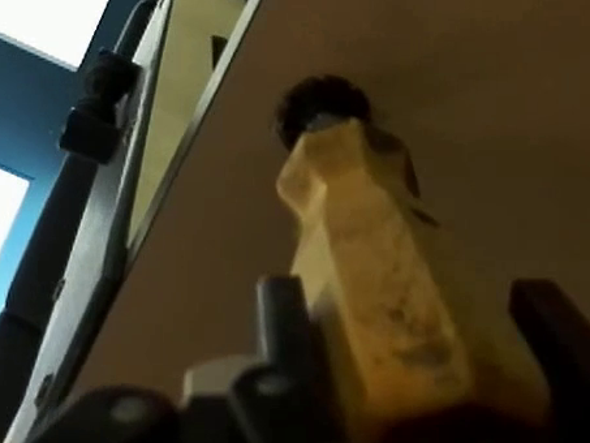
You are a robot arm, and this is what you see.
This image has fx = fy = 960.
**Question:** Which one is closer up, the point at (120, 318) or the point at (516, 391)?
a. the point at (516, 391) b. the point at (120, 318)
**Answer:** a. the point at (516, 391)

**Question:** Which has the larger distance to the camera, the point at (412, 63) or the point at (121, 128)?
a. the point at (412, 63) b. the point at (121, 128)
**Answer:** b. the point at (121, 128)

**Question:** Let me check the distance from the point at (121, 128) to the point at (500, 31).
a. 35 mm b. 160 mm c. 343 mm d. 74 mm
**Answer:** c. 343 mm

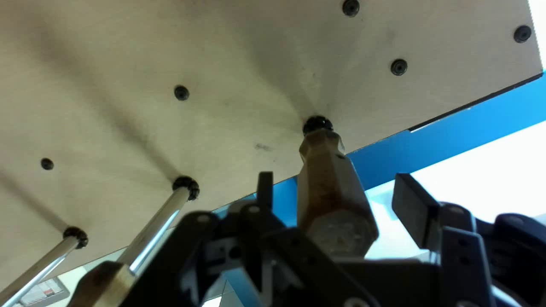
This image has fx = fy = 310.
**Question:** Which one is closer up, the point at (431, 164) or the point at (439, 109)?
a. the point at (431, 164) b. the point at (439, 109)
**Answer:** b. the point at (439, 109)

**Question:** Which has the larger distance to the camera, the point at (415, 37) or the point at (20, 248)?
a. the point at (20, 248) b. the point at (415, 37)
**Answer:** a. the point at (20, 248)

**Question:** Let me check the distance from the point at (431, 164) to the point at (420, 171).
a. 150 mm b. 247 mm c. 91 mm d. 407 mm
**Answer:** a. 150 mm

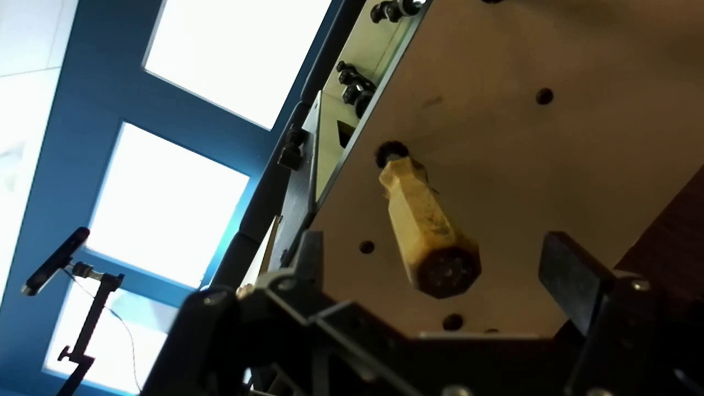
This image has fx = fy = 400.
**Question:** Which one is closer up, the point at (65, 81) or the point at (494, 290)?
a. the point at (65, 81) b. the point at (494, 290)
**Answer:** b. the point at (494, 290)

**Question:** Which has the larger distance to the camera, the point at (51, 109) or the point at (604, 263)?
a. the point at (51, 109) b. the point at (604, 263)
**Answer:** a. the point at (51, 109)

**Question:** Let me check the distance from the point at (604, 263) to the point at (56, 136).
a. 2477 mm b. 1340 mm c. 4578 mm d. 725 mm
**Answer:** c. 4578 mm

